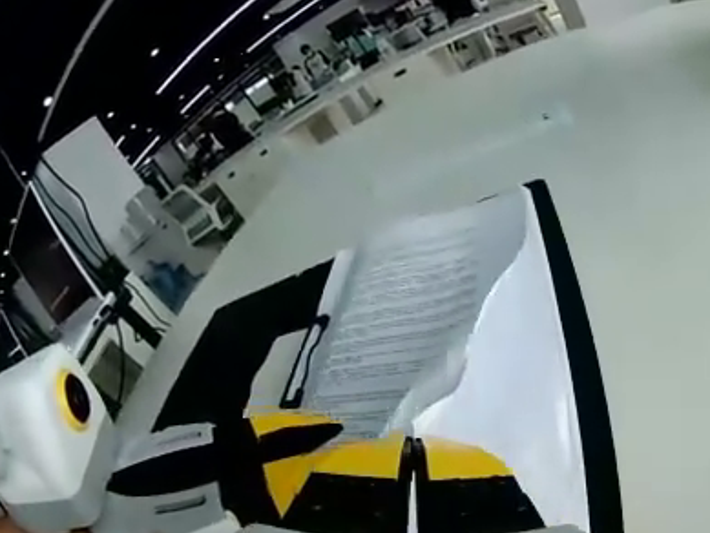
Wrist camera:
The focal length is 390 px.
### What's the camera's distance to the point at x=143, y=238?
The point at x=143, y=238 sits about 355 centimetres away.

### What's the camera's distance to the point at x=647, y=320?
Estimated at 16 centimetres.

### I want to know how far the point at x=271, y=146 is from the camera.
The point at x=271, y=146 sits about 257 centimetres away.

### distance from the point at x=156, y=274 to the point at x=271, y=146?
Around 204 centimetres, point to point.

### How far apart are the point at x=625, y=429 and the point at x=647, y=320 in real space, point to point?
Best guess: 7 centimetres.

